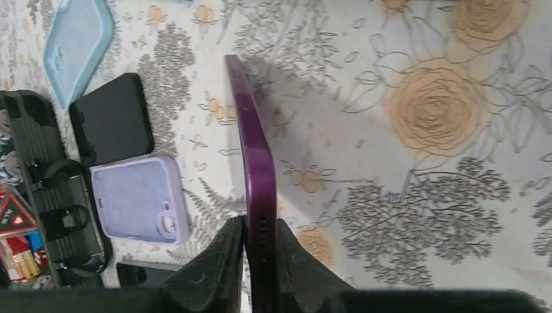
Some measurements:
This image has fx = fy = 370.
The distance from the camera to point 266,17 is 8.4 in.
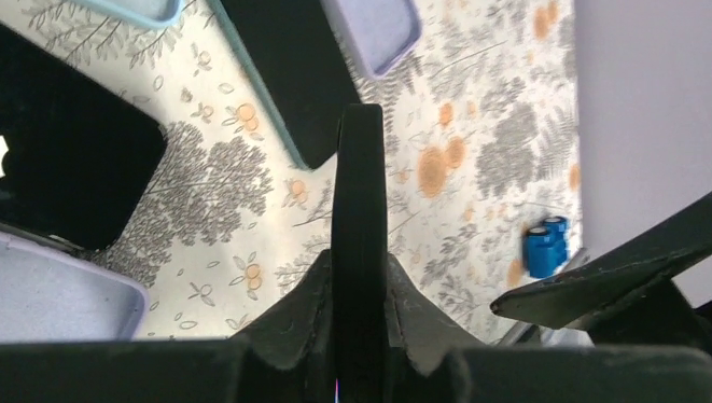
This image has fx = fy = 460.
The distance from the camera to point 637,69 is 24.4 in.
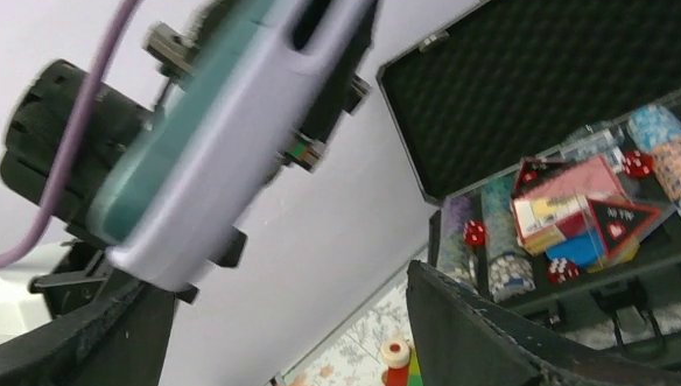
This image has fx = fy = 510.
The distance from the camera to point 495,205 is 21.4 in.
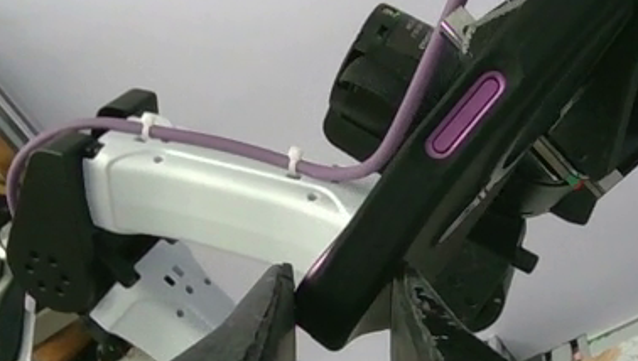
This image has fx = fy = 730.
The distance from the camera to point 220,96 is 30.3 in.
